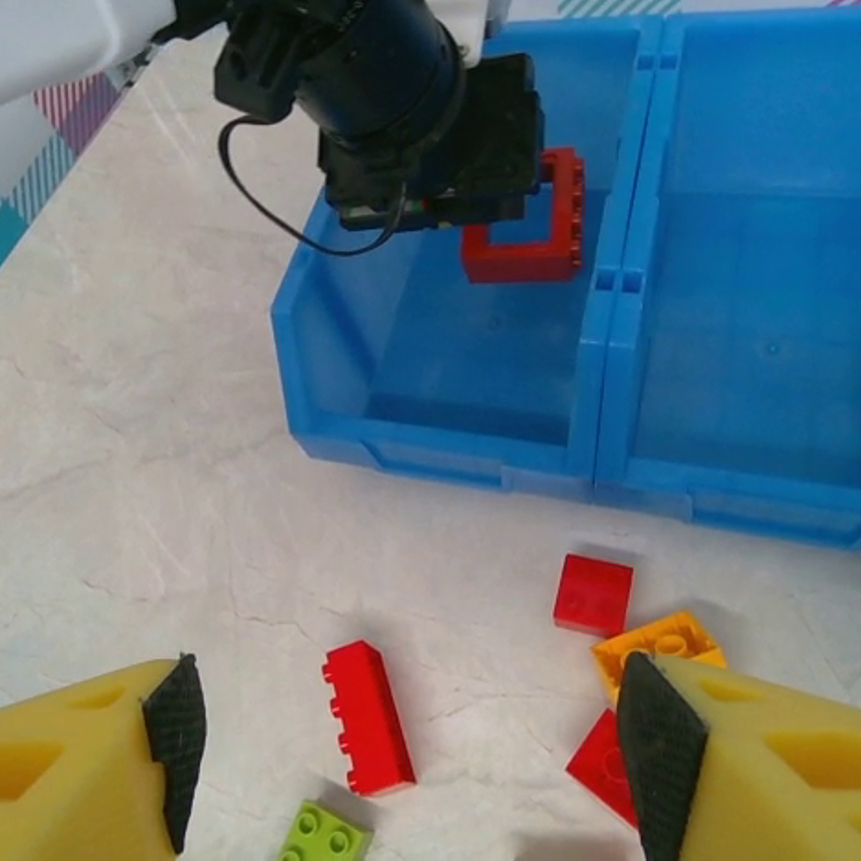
**If a pointer moved straight across the picture from right to left, would it pass the red square at x=593, y=592 before the red brick at x=369, y=715?**
yes

**If a caption for this image read 'the red brick at x=369, y=715 is on the right, the red square at x=593, y=592 is on the left', would the caption contain an error?**
yes

